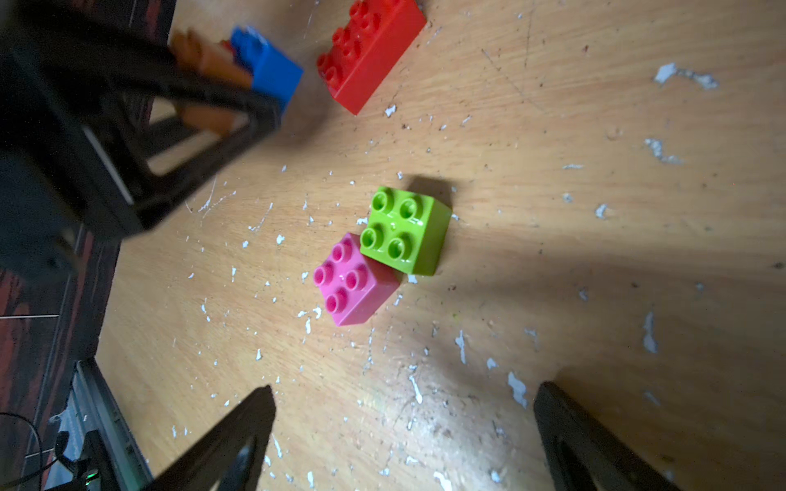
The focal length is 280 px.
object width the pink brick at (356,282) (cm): 3.5
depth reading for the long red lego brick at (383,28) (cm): 14.6
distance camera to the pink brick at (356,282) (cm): 12.8
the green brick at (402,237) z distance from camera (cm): 11.6
